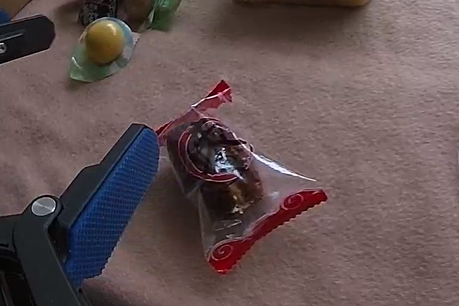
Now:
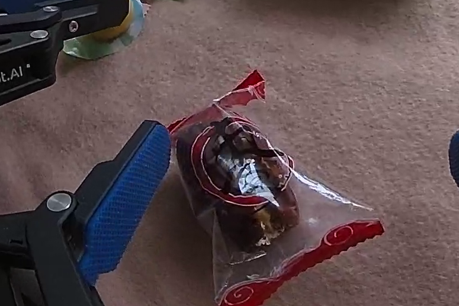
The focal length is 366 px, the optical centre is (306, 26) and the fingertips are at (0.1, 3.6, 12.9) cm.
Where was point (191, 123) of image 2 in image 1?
[176, 124]
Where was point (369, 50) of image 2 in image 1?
[318, 63]
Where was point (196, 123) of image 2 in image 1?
[180, 124]
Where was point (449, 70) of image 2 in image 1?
[384, 76]
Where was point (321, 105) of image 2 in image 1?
[279, 108]
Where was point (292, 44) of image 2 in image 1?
[257, 62]
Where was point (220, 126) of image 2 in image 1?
[197, 125]
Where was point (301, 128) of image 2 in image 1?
[264, 126]
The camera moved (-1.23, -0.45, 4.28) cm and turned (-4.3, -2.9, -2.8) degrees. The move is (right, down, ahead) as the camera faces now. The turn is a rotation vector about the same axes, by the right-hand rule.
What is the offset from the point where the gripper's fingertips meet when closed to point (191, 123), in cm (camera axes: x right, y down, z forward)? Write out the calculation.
Match in image 1: (176, 124)
Lens distortion: too large to triangulate
Depth by eye ≈ 11.7 cm
Right of the camera ≈ -3.9 cm
Down from the camera ≈ 3.3 cm
From the fingertips = (right, down, depth) - fingertips = (-3.9, 3.3, 11.7) - (0.1, 3.6, 12.9) = (-4.0, -0.3, -1.2) cm
Would the fingertips close on that exact spot? maybe
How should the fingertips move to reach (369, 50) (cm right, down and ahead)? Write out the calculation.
Match in image 1: (318, 63)
Lens distortion: small
With the camera's turn undone = (318, 63) rotated by (4.3, 2.9, 2.8) degrees = (335, 36)
Shift in x = 335 - 369 = -34 px
Pixels from centre = 335 - 306 = 29 px
Depth = (focal length * move right - pixels from centre * move ahead) / shift = (366 * (-1.23) - 29 * 4.28) / (-34) = (-450.18 - 124.12) / (-34) = -574.3 / (-34) = 16.9 cm
Right of the camera = (x - centre x) * depth / focal length = (369 - 306) * 16.9 / 366 = 2.9 cm
Down from the camera = (y - centre y) * depth / focal length = (50 - 26) * 16.9 / 366 = 1.1 cm
From the fingertips = (right, down, depth) - fingertips = (2.9, 1.1, 16.9) - (0.1, 3.6, 12.9) = (2.8, -2.5, 4.0) cm
Would the fingertips close on that exact spot? no
